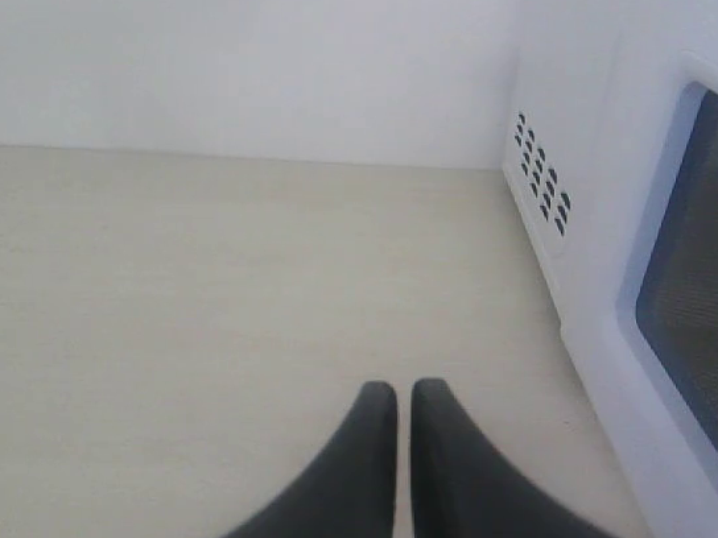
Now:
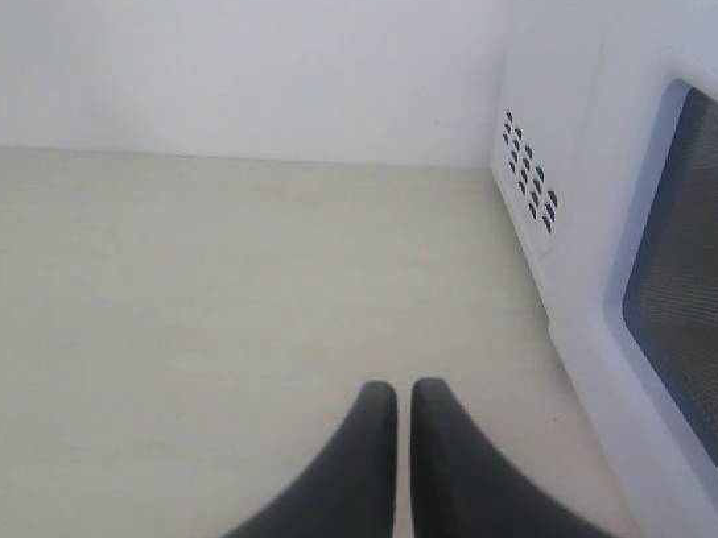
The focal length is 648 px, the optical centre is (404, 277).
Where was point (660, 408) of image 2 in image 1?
[672, 411]
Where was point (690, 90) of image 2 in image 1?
[707, 93]
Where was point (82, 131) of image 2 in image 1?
[97, 129]
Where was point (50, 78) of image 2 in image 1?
[66, 76]
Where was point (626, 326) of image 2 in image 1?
[639, 329]
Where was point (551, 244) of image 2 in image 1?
[562, 246]
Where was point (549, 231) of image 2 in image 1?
[562, 233]
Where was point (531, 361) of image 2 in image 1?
[541, 363]
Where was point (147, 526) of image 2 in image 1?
[159, 521]
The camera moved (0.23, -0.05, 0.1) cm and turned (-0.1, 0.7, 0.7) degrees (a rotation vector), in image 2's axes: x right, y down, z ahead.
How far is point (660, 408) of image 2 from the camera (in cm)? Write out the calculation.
Same point in image 1: (672, 411)
Lens distortion: small
Corrected for the turn = (672, 411) rotated by (0.1, -0.7, -0.7) degrees = (664, 406)
Parallax in x = 664 − 660 = 4 px, too small to triangulate
Depth by eye ≈ 29.4 cm
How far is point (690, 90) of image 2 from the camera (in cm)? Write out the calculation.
Same point in image 1: (707, 93)
Lens distortion: small
Corrected for the turn = (707, 93) rotated by (0.1, -0.7, -0.7) degrees = (695, 89)
Parallax in x = 695 − 690 = 5 px, too small to triangulate
Depth by eye ≈ 28.9 cm
